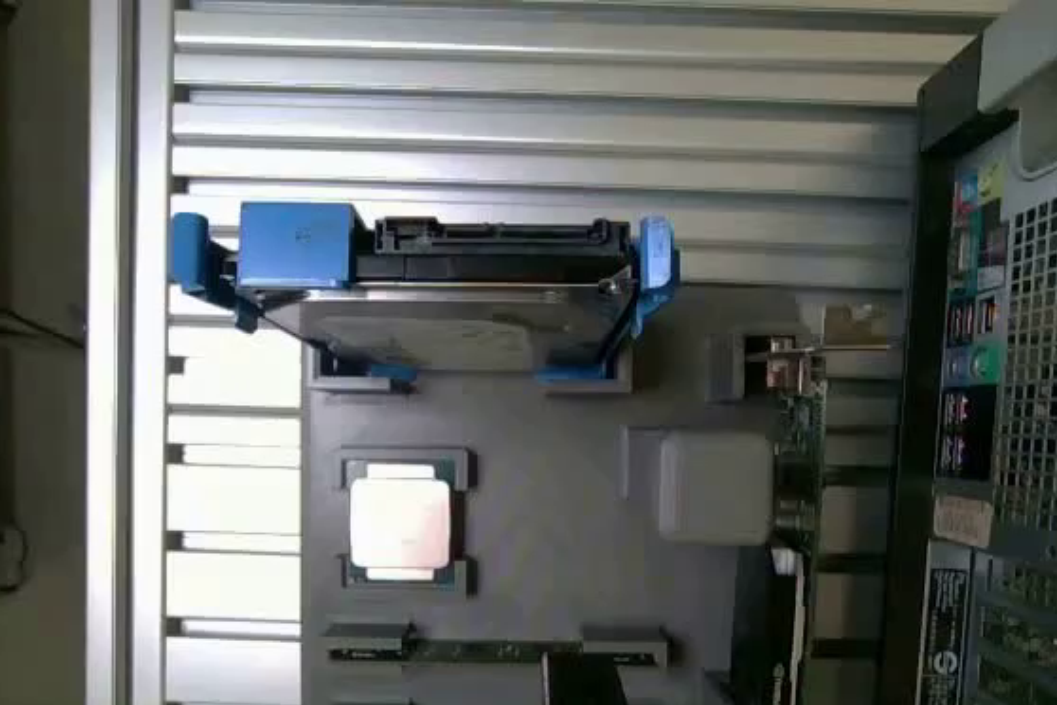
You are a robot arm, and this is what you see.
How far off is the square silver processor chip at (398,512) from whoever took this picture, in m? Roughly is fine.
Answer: 0.31m
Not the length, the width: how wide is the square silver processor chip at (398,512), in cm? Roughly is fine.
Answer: 4cm
